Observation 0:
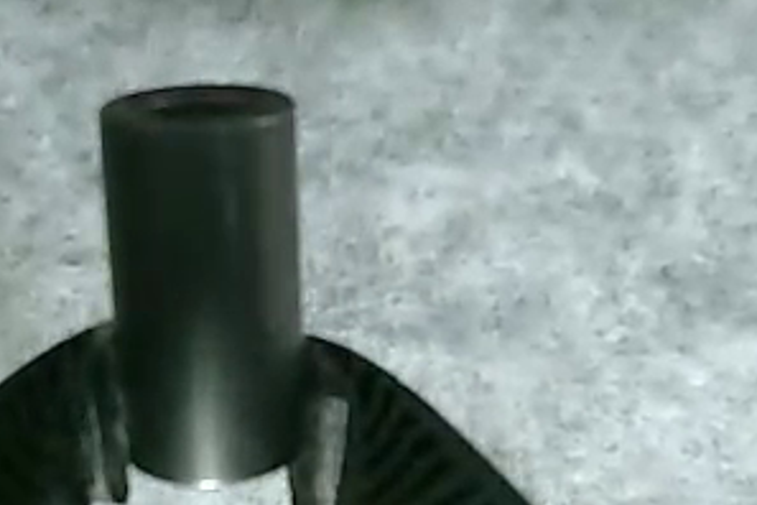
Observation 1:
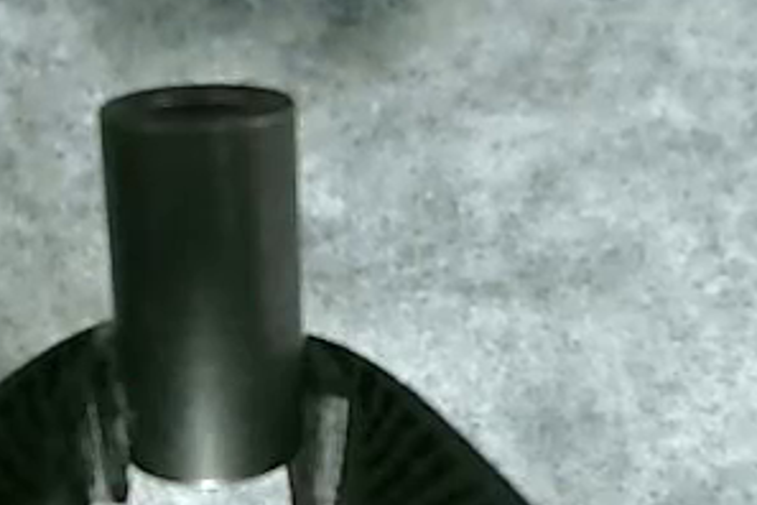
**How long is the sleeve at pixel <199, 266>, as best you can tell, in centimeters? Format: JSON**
{"value_cm": 4.0}

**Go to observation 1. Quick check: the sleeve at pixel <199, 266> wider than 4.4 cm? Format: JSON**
{"value": false}

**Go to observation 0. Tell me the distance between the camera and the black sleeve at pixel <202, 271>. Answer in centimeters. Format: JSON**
{"value_cm": 10.9}

